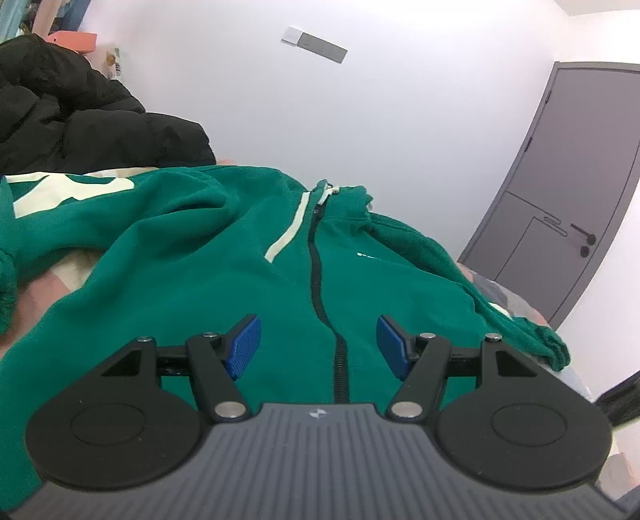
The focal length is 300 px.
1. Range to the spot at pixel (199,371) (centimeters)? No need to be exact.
8 cm
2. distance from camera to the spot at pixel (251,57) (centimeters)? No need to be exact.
138 cm
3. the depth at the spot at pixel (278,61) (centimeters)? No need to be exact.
140 cm
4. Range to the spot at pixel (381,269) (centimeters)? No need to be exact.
48 cm
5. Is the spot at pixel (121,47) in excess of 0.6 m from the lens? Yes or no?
Yes
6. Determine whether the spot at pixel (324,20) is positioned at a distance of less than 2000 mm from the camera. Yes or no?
Yes
